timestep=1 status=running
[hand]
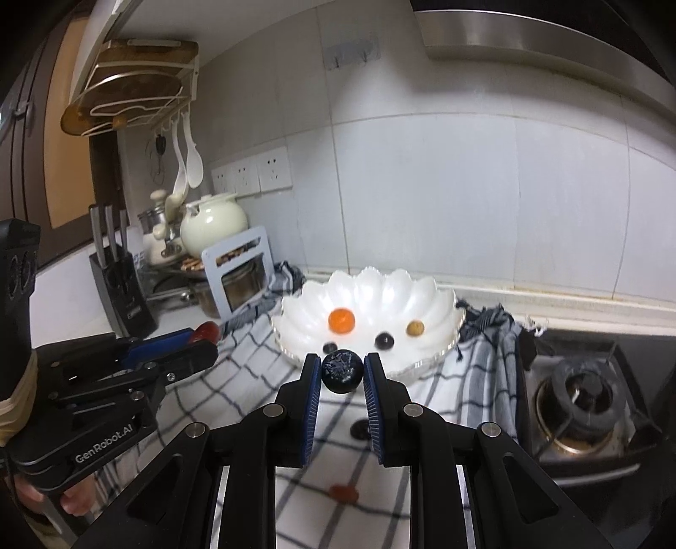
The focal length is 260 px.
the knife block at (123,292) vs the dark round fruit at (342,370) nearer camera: The dark round fruit
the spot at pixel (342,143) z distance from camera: 43.0 cm
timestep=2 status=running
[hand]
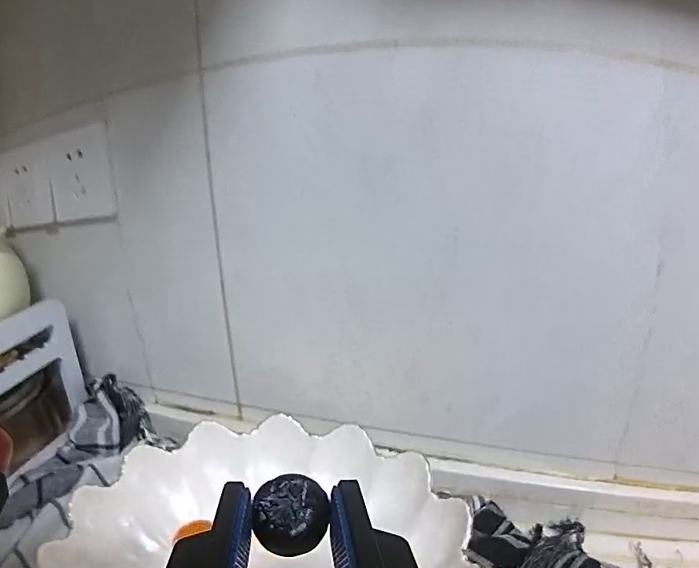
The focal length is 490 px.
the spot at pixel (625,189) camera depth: 27.7 cm
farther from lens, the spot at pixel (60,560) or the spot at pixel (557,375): The spot at pixel (557,375)
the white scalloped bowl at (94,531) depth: 27.6 cm
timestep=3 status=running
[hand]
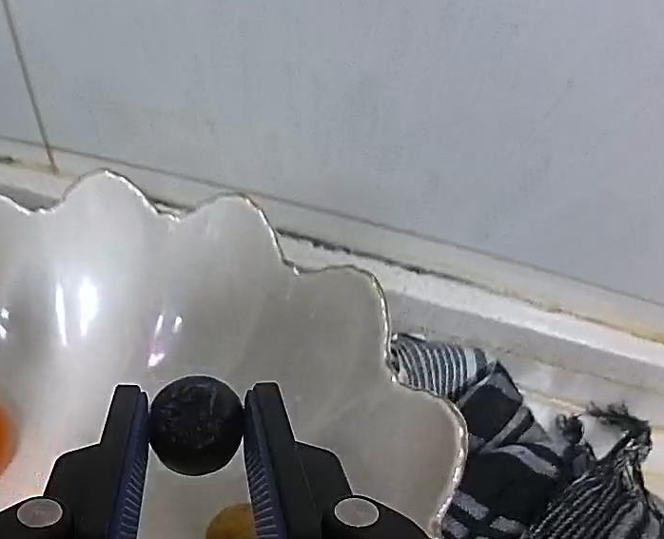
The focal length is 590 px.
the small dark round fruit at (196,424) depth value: 11.5 cm
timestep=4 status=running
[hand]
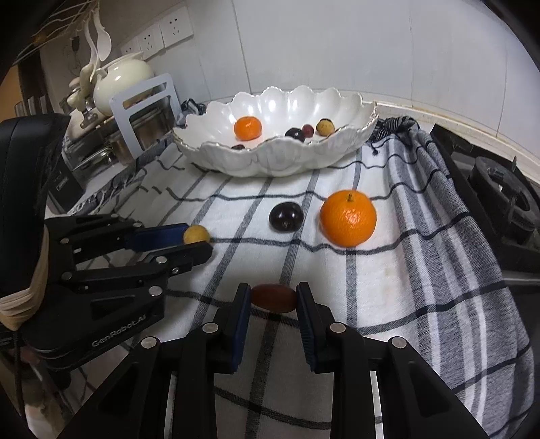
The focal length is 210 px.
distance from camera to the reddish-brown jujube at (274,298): 11.4 cm
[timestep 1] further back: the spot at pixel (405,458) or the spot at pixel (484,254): The spot at pixel (484,254)
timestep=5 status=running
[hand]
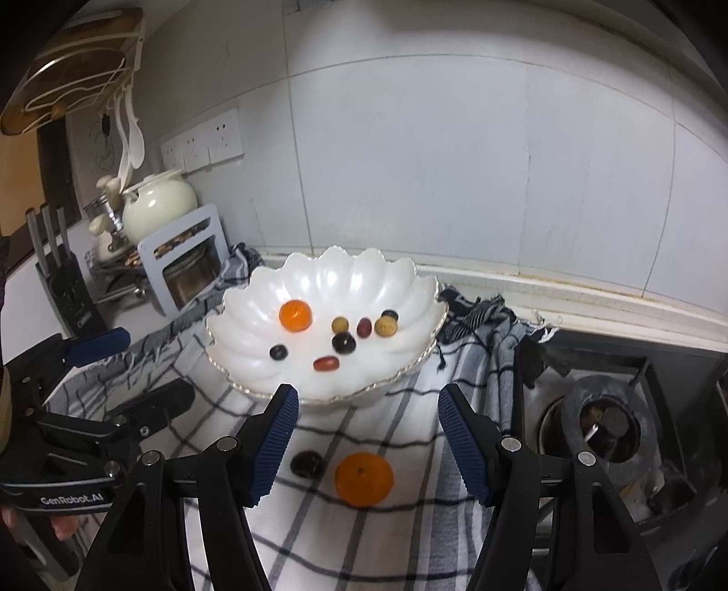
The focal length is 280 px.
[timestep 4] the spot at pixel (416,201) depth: 16.9 cm
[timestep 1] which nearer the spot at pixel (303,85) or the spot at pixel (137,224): The spot at pixel (303,85)
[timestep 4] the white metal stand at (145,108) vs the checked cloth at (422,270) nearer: The checked cloth
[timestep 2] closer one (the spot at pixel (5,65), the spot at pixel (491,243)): The spot at pixel (491,243)
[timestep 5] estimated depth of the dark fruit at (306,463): 20.8 cm
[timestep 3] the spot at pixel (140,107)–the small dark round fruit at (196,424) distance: 16.5 cm
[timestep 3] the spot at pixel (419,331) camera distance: 25.7 cm
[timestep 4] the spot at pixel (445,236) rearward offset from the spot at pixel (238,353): 5.4 cm
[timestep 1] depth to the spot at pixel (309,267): 59.0 cm
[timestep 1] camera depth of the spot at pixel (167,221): 51.4 cm
